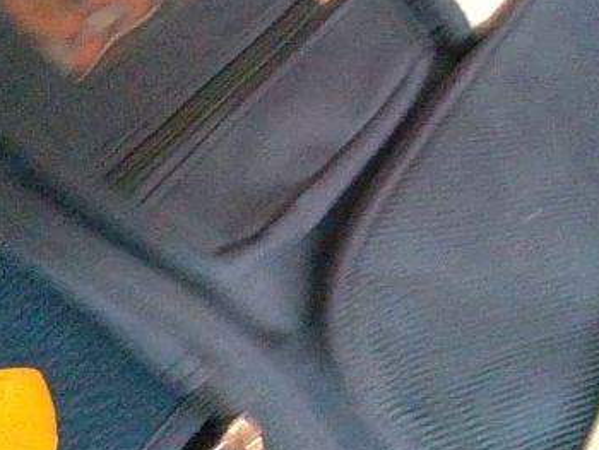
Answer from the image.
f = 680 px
How far off is the backpack at (x=517, y=243) from whoever took this picture? No need to be exact. -> roughly 211 mm
which is nearer, pixel (x=322, y=122) or pixel (x=47, y=115) -> pixel (x=47, y=115)
So how far is pixel (x=115, y=149) from pixel (x=47, y=115)? No need to be exact. -> roughly 17 mm
Which is nearest the camera out of pixel (x=538, y=259) and pixel (x=115, y=149)? -> pixel (x=115, y=149)
What's the z-distance of pixel (x=348, y=375) from the camera? No need to be exact. -> roughly 177 mm
Please report the distance between the lens and pixel (x=307, y=9). No need to be exact. -> roughly 204 mm
